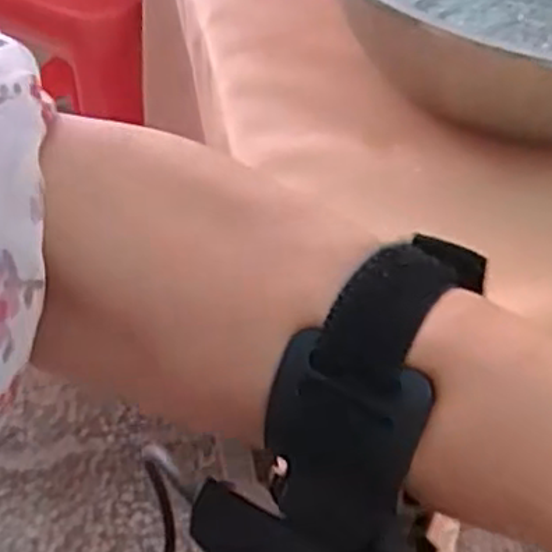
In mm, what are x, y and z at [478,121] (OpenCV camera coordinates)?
(125, -95, 506)

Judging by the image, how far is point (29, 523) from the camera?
112.8cm

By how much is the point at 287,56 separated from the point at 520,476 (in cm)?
44.9

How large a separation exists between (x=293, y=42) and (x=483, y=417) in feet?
1.45

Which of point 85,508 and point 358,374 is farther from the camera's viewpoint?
point 85,508

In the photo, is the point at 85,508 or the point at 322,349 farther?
the point at 85,508

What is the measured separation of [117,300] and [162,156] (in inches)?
1.56

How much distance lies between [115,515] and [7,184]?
1.00 meters

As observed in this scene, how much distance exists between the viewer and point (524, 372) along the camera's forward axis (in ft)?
0.59

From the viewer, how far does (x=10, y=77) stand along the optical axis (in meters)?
0.20

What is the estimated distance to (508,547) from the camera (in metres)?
0.31

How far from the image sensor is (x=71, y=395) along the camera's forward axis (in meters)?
1.25

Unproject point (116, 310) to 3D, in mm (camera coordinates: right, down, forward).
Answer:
(-40, 8, 223)

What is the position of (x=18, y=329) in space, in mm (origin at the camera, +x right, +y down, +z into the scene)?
(-58, 11, 203)

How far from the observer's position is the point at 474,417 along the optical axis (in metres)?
0.18

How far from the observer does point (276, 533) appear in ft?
0.74

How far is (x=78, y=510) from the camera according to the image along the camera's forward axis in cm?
114.1

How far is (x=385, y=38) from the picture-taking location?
48.6 centimetres

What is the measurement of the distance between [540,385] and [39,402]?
1139 mm

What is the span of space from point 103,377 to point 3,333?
0.04 m
